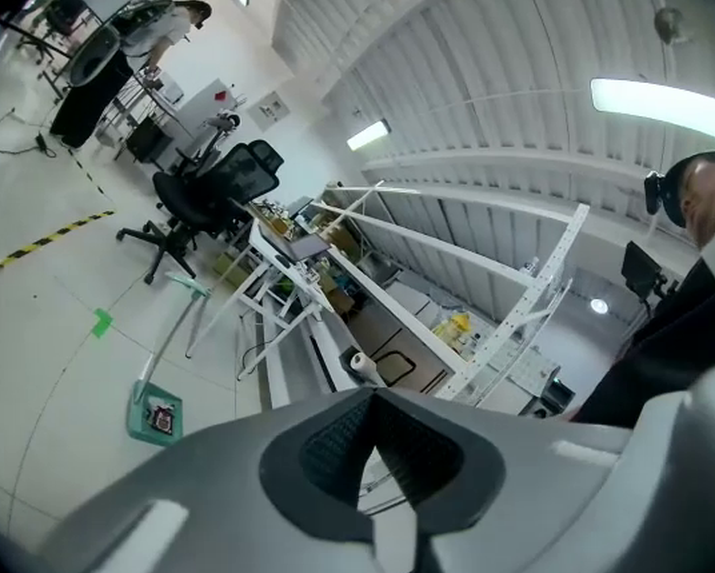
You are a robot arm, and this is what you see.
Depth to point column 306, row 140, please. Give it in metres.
3.072 m
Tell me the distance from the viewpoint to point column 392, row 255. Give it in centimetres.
205.0 cm
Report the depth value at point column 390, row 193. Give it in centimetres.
191.5 cm
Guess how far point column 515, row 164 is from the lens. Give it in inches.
53.0 in
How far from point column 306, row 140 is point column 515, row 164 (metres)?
3.222 m
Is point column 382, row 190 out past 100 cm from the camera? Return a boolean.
true
